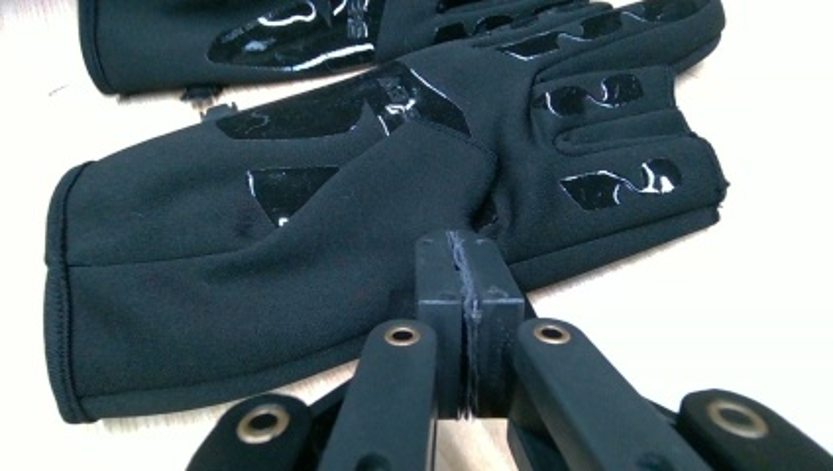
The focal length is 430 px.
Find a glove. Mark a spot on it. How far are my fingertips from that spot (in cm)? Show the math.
Where the fingertips would meet: at (449, 268), depth ~ 11.2 cm
Glove: at (232, 236), depth ~ 12.5 cm
Ahead = object depth - fingertip depth = 12.5 - 11.2 = 1.3 cm
Right of the fingertips ~ -6.3 cm
Down from the fingertips ~ -0.8 cm
Distance = sqrt(ahead**2 + right**2 + down**2) = sqrt(1.3**2 + (-6.3)**2 + (-0.8)**2) = 6.5 cm
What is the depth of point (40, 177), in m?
0.162
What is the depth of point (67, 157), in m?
0.166
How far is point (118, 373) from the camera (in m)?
0.100
